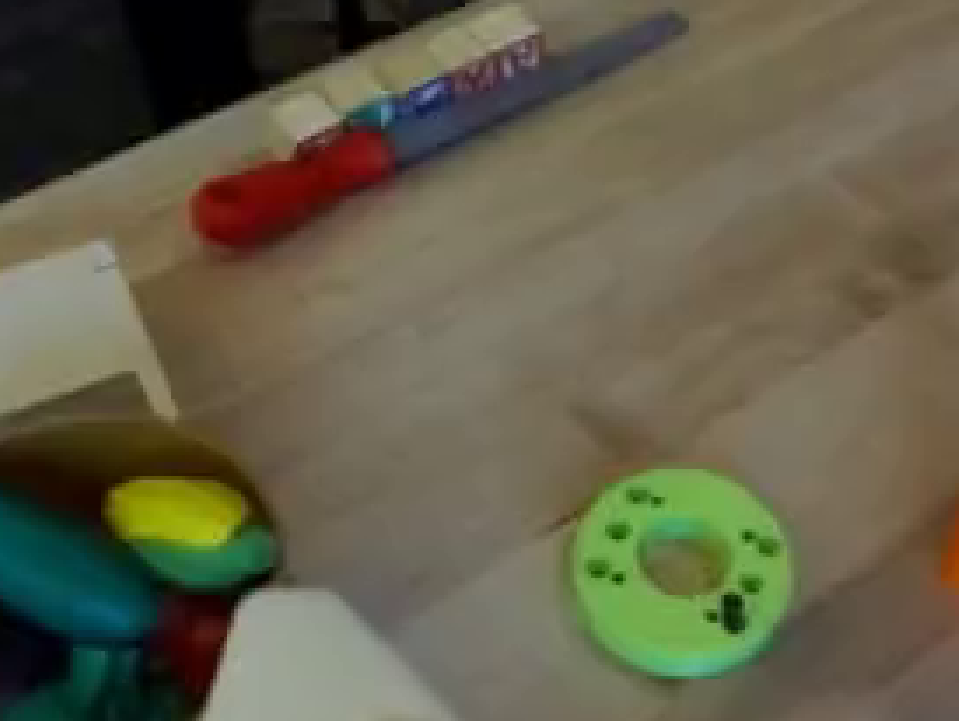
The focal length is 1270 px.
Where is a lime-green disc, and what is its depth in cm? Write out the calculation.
Pixel: (684, 621)
Edges: (572, 574), (792, 574)
Size in the image = 792 − 572 = 220 px
Actual size ≈ 8.7 cm
Depth = focal length × actual size / size in the image = 1270 × 8.7 / 220 = 50.2 cm
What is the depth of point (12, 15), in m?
2.217
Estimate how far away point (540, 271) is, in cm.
62.7
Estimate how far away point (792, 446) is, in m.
0.566
